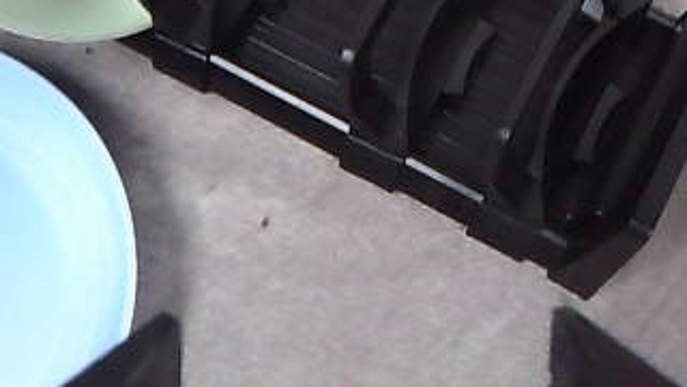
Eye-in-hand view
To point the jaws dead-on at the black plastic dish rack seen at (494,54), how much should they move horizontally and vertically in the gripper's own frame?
1.9 inches to the right, 1.5 inches down

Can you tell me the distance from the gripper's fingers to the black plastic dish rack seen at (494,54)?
9.6 inches

